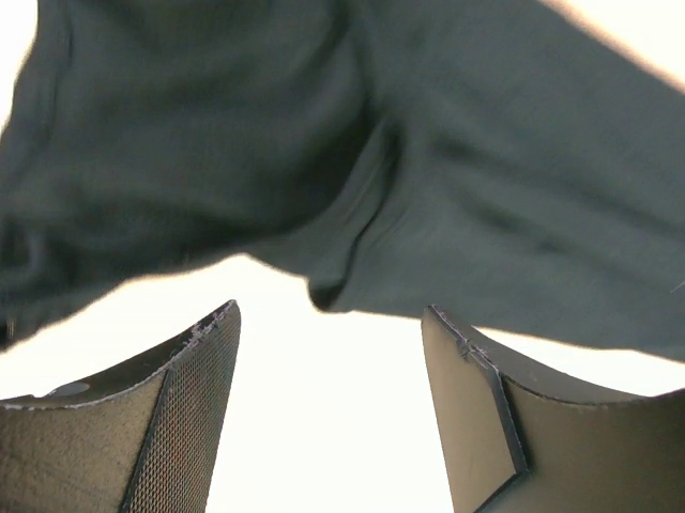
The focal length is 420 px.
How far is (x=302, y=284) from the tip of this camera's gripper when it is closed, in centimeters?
7.1

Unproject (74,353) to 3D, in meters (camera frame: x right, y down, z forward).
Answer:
(-0.132, 0.046, 0.203)

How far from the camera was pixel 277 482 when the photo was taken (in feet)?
0.876

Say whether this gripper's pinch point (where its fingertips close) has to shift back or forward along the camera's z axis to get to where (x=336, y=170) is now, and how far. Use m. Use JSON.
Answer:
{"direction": "forward", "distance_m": 0.045}

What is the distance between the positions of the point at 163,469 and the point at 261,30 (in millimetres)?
161

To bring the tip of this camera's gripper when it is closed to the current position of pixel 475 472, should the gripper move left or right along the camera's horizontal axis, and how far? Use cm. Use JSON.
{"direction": "right", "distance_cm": 3.3}

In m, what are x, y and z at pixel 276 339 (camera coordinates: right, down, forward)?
(-0.036, 0.043, 0.227)

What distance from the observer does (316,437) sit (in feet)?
0.852

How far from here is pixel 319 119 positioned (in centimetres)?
18.6

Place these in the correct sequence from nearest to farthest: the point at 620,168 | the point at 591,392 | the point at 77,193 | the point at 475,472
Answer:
the point at 591,392, the point at 475,472, the point at 77,193, the point at 620,168

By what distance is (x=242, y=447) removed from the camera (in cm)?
24.9

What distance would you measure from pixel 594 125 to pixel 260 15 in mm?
175

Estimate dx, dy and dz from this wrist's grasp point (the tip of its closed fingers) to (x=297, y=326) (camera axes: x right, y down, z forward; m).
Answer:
(-0.022, 0.018, 0.077)

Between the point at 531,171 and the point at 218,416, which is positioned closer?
the point at 218,416

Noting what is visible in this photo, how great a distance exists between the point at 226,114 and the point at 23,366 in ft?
0.509

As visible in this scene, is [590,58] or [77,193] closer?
[77,193]

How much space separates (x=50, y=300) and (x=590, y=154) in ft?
0.901

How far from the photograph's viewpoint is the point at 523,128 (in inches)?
8.28

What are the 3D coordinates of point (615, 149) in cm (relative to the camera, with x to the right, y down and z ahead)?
(14.7, -5.9, 22.5)

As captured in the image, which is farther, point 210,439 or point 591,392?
point 210,439

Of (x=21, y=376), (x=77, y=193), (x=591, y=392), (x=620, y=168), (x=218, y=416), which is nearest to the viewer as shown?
(x=591, y=392)

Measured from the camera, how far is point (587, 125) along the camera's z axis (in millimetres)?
218

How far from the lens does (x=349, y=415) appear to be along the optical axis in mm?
259

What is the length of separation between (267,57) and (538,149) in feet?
0.464

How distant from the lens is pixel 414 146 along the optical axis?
19.8 cm

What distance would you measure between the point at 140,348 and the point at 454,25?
0.704 feet

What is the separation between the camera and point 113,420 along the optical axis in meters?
0.063
